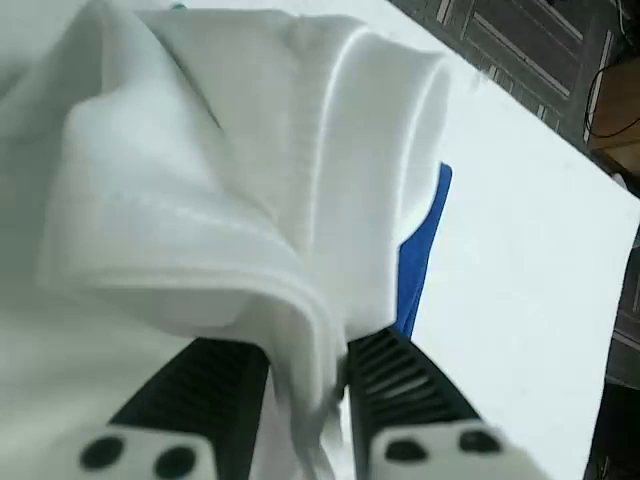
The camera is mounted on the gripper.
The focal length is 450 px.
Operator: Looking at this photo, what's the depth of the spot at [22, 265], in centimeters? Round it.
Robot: 20cm
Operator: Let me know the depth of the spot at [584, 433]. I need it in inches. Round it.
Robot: 14in
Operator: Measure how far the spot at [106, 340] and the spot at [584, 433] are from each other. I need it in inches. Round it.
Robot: 14in
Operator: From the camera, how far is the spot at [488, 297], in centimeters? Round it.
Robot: 33cm
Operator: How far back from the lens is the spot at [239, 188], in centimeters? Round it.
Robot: 13cm
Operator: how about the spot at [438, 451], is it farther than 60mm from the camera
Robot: Yes
